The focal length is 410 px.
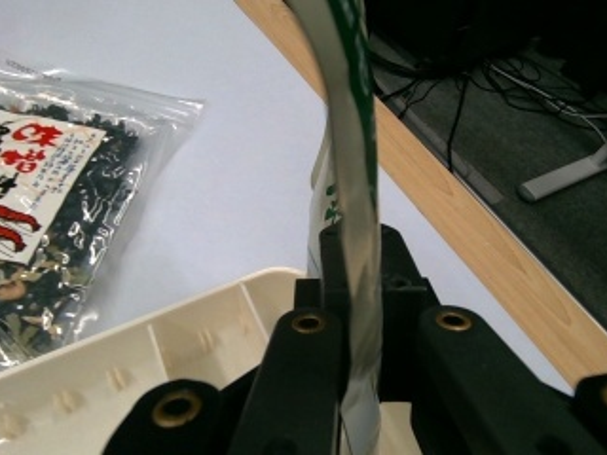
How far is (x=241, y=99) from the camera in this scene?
1.268ft

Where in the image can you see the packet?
[351, 171]

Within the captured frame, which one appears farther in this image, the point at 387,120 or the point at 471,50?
the point at 471,50

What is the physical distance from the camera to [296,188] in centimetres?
33.2

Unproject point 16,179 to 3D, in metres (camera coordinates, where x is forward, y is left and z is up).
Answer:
(0.277, 0.188, 0.032)

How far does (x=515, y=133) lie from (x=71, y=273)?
5.192 ft

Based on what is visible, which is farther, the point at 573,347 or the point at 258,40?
the point at 258,40

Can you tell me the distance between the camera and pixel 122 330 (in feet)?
0.654

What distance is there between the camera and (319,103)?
15.69 inches

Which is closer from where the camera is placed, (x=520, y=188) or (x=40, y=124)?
(x=40, y=124)

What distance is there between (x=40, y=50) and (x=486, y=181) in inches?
49.57

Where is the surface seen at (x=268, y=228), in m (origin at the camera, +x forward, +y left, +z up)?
(0.307, 0.025, -0.001)

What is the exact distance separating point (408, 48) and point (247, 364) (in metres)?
1.651

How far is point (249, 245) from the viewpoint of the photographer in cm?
29.6

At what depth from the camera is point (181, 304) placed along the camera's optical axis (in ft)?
0.690

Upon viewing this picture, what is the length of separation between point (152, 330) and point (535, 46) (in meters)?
2.194

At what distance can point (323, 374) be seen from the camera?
6.0 centimetres

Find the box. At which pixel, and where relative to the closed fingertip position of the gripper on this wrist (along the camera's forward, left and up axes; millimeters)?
[110,370], offset (105, 113, -66)

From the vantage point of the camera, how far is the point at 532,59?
180.4 cm
